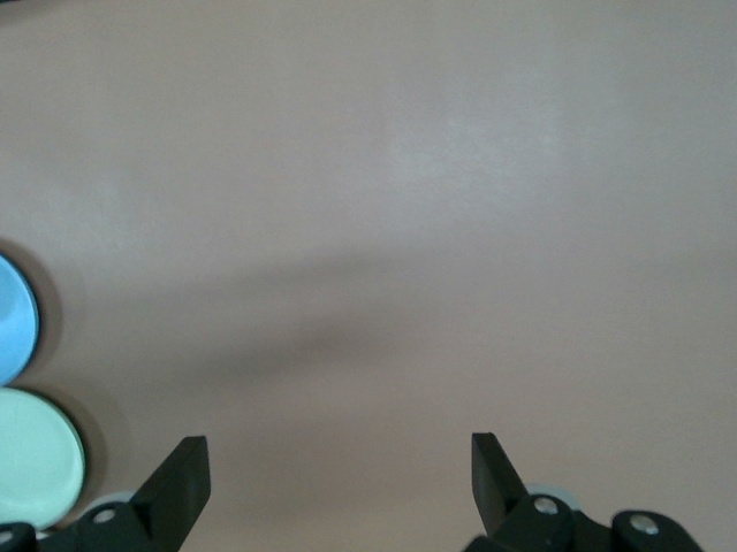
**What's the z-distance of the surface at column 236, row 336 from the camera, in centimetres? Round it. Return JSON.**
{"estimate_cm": 57}

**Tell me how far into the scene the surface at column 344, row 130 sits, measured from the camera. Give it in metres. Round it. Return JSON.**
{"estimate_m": 0.52}

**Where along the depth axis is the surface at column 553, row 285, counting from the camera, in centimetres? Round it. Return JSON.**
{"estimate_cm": 54}

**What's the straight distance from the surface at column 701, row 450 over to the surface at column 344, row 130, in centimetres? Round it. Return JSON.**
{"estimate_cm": 60}

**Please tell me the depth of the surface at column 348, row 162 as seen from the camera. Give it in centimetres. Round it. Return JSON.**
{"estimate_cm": 53}

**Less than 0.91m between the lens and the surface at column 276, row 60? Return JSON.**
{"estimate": true}

